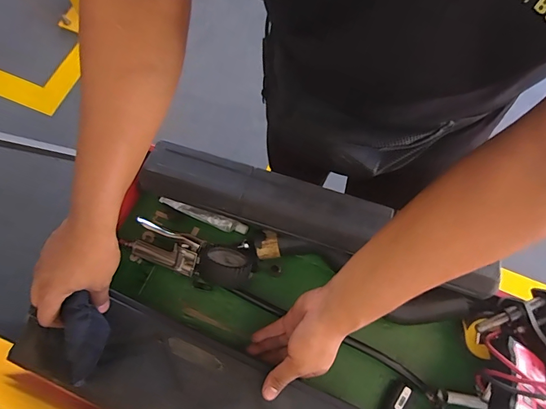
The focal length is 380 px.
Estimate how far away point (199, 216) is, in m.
0.578
